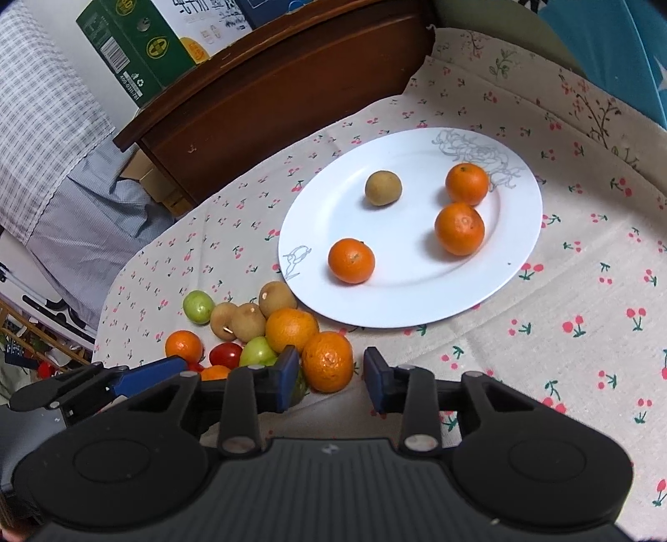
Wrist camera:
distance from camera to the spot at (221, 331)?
22.4cm.
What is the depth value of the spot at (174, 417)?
6.2cm.
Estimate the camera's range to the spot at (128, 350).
30.0cm.
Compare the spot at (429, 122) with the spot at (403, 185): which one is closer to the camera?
The spot at (403, 185).
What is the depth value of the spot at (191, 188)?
45.3cm.
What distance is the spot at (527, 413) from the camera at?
5.9cm.
